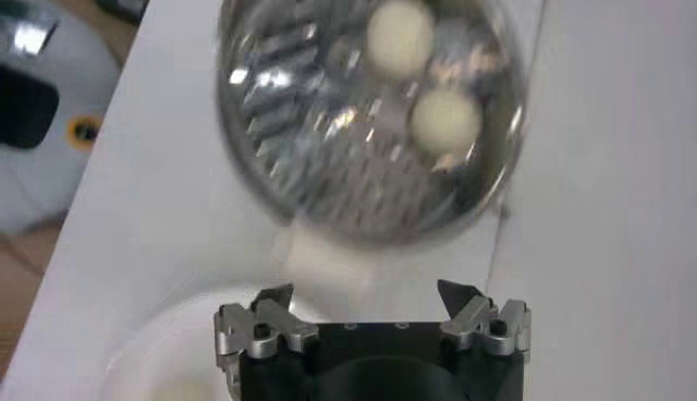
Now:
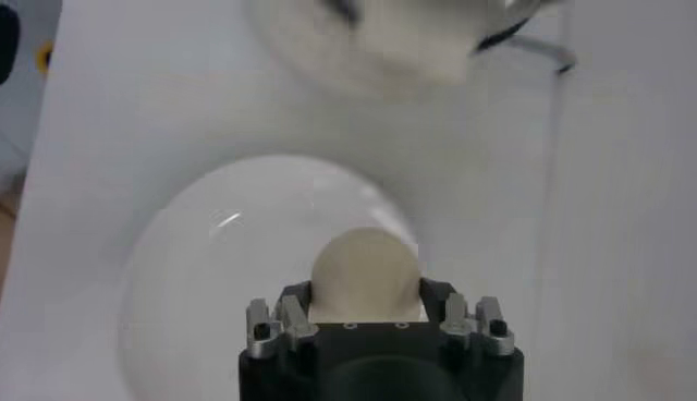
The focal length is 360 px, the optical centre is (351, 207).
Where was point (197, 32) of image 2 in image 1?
[190, 177]
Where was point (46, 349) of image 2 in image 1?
out of view
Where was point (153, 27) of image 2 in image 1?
[155, 173]
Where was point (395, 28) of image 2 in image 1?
[309, 258]
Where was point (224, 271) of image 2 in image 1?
[183, 375]
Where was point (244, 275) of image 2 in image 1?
[199, 378]
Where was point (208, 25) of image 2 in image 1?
[199, 172]
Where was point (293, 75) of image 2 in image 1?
[264, 213]
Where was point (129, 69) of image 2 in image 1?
[131, 206]
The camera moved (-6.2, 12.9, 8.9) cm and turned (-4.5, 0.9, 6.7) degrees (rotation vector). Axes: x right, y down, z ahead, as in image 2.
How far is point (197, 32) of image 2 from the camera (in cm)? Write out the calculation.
In image 1: (190, 177)
Lens distortion: small
Corrected for the turn = (190, 177) rotated by (4.5, -0.9, -6.7) degrees = (178, 168)
Disparity in y = 168 - 32 = 136 px
Pixels from centre = 168 - 207 = -39 px
Depth = (focal length * move down - pixels from centre * move ahead) / disparity = (360 * 12.9 - (-39) * 8.9) / 136 = (4644 - (-347.1)) / 136 = 4991.1 / 136 = 36.7 cm
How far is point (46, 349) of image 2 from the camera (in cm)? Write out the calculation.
In image 1: out of view, so can't triangulate
Depth by eye ~ 31.4 cm
